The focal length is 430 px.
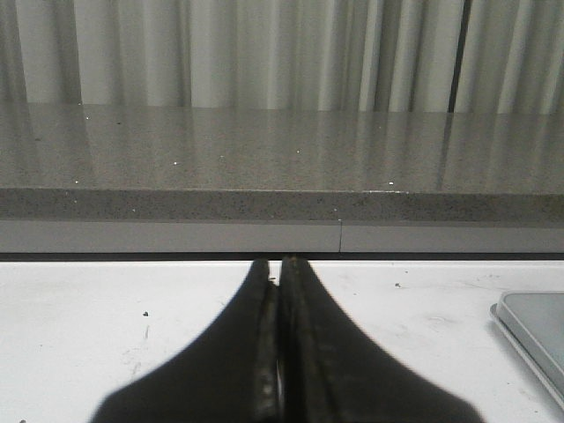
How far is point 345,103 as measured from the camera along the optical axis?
46.06 inches

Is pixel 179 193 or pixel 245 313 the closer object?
pixel 245 313

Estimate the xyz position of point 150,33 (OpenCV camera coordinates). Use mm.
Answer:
(-316, -379, 1039)

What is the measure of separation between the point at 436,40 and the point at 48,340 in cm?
106.0

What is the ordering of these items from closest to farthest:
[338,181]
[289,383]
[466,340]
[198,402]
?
[198,402] → [289,383] → [466,340] → [338,181]

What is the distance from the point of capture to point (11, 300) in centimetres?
45.9

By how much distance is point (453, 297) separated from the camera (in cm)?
48.7

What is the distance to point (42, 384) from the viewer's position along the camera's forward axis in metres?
0.350

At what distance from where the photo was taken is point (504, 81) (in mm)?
1142

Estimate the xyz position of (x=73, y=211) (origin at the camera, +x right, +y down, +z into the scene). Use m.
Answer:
(-0.252, 0.024, 0.524)

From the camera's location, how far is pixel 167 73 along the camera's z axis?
1.089m

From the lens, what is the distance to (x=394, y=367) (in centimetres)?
6.8

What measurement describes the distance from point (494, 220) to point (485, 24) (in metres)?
0.753

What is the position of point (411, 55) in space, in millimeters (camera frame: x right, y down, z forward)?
(330, -350, 1112)

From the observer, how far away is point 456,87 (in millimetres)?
1157

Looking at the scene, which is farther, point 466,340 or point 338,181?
point 338,181

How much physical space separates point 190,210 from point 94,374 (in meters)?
0.216

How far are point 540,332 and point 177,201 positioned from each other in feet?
1.293

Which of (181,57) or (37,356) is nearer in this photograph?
(37,356)

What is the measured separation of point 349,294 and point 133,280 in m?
0.248

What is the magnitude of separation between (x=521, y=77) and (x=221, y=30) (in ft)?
2.597

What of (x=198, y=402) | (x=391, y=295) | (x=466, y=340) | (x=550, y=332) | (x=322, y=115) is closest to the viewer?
(x=198, y=402)

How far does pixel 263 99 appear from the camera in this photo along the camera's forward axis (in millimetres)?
1134
